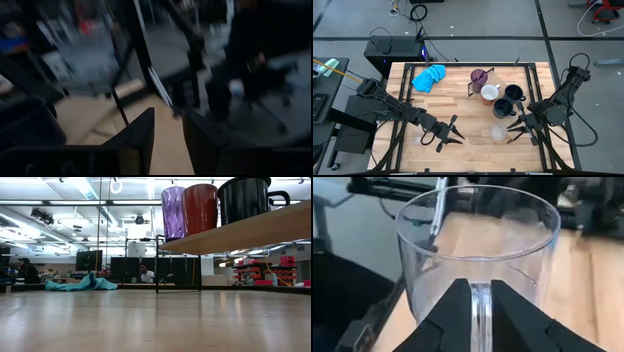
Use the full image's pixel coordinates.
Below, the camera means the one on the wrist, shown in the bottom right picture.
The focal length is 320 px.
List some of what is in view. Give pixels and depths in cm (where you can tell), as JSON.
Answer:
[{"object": "table", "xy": [615, 295], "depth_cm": 59.9}, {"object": "small clear glass", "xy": [477, 245]}]

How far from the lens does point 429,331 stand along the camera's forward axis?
7.0 centimetres

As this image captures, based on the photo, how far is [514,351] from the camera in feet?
0.27

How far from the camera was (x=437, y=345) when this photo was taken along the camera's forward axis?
6.4cm

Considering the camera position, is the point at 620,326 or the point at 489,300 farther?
the point at 620,326

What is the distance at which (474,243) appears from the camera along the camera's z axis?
6.59 inches

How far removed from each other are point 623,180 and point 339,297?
2.301 ft

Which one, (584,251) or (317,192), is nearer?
(584,251)

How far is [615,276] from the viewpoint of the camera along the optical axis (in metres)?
0.64

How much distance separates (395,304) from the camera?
55.4cm

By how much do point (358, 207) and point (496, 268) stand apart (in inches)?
90.59

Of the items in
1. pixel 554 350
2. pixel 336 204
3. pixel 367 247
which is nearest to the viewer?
pixel 554 350

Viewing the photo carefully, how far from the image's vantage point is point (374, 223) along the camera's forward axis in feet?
6.87

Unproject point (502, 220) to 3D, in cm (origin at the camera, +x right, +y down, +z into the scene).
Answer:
(1.7, -2.2, 16.1)

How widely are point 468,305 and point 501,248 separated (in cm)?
8.5

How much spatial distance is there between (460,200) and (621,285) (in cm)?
54.9

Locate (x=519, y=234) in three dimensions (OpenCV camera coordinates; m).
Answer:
(0.025, -0.015, 0.158)

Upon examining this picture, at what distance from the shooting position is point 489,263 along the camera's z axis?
0.11 metres
